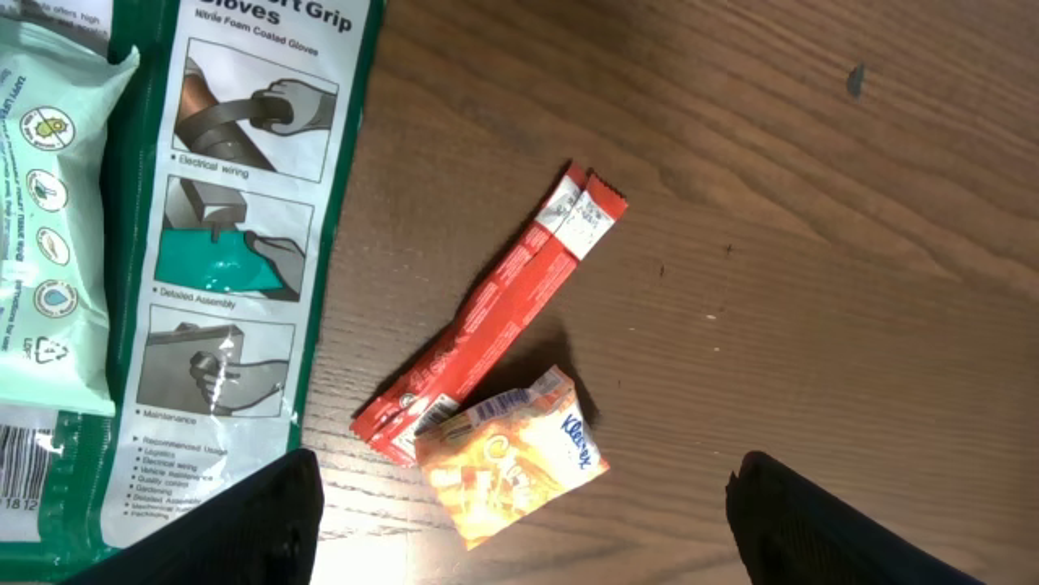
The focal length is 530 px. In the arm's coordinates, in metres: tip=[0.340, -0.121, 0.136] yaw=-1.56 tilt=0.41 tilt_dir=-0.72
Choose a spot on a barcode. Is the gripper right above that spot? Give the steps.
Barcode: pixel (23, 454)
Spot straight below the gripper: (429, 321)
Gap right in the image ≈ -0.148 m
Gap up in the image ≈ -0.039 m
Image right, in the arm's axes = (cos(yaw), sin(yaw)) = (cos(-1.56), sin(-1.56)) = (0.011, -1.000)
Image up, in the arm's axes = (-sin(yaw), cos(yaw)) = (1.000, 0.011)
Move = gap right × image right + gap up × image up = -0.148 × (0.011, -1.000) + (-0.039) × (1.000, 0.011) = (-0.041, 0.148) m
New position = tip + move = (0.340, -0.121) + (-0.041, 0.148) = (0.299, 0.027) m
Length of the move = √((-0.041)² + 0.148²) = 0.154 m
Lined up (within 0.02 m)? 0.154 ≥ 0.02, so no
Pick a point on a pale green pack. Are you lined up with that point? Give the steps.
Pale green pack: pixel (62, 86)
Spot straight below the gripper: (429, 321)
Gap right in the image ≈ -0.111 m
Gap up in the image ≈ 0.084 m
Image right, in the arm's axes = (cos(yaw), sin(yaw)) = (cos(-1.56), sin(-1.56)) = (0.011, -1.000)
Image up, in the arm's axes = (-sin(yaw), cos(yaw)) = (1.000, 0.011)
Move = gap right × image right + gap up × image up = -0.111 × (0.011, -1.000) + 0.084 × (1.000, 0.011) = (0.083, 0.112) m
New position = tip + move = (0.340, -0.121) + (0.083, 0.112) = (0.423, -0.009) m
Length of the move = √(0.083² + 0.112²) = 0.139 m
Lined up (within 0.02 m)? 0.139 ≥ 0.02, so no
